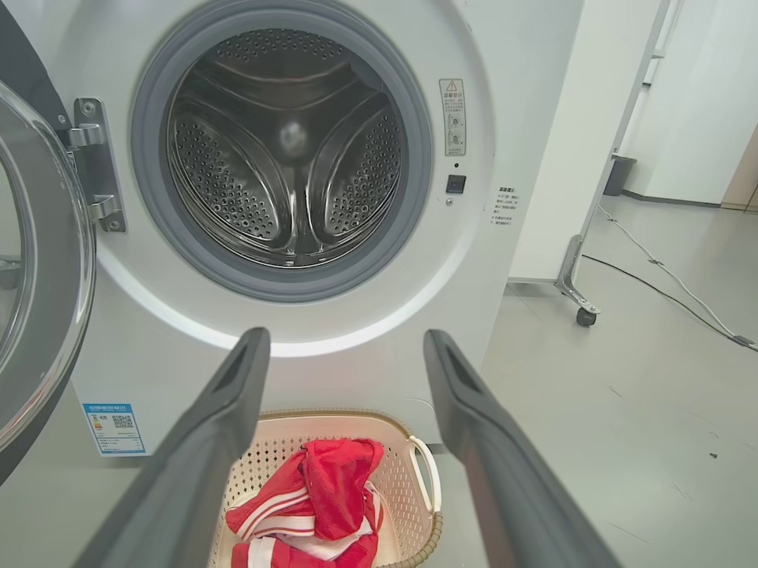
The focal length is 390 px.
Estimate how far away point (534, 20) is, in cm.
36.0
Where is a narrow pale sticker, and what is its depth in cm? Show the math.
Pixel: (451, 116)
Opposite edges: (451, 79), (457, 155)
Span in pixels = sqrt((457 - 451)^2 + (155 - 79)^2) = 76 px
Physical span ≈ 7.7 cm
Distance from the camera = focal length * physical span / span in pixels = 390 * 7.7 / 76 = 39.5 cm
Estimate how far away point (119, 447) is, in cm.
55.9
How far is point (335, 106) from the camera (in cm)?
68.3
